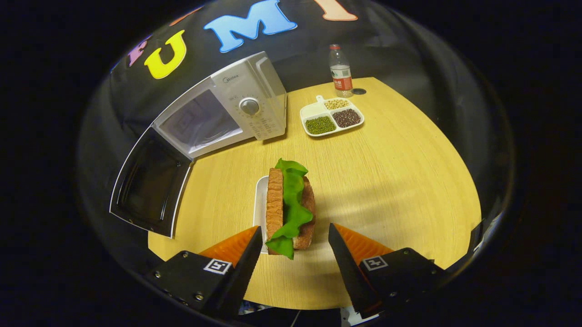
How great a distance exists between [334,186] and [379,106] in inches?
11.87

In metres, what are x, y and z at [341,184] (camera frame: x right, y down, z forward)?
(0.088, 0.037, 0.250)

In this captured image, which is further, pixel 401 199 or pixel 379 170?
pixel 379 170

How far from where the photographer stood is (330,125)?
330 mm

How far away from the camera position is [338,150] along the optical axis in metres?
0.293

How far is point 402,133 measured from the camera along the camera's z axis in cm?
25.4

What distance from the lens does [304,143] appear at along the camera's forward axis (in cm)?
33.6

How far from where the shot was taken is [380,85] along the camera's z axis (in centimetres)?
38.4

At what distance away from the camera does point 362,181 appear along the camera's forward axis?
23.7 centimetres

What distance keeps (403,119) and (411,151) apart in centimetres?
12.0

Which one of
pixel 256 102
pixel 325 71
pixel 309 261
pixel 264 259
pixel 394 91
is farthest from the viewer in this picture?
pixel 325 71

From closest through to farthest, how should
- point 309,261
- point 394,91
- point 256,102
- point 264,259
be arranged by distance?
1. point 309,261
2. point 264,259
3. point 256,102
4. point 394,91

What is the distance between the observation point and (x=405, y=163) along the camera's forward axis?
219 mm

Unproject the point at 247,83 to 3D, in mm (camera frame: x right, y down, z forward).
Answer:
(-88, -182, 229)

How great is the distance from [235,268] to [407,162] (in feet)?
1.036

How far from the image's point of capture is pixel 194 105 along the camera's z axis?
0.303m

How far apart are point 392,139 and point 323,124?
6.67 inches

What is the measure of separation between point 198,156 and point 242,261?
517 mm

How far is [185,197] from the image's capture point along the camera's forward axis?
38.5cm

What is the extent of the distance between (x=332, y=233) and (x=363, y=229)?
0.101 m

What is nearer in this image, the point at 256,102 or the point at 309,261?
the point at 309,261

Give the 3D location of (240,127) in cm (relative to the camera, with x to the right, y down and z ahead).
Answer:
(-14.4, -12.0, 36.8)

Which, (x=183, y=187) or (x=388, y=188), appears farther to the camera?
(x=183, y=187)
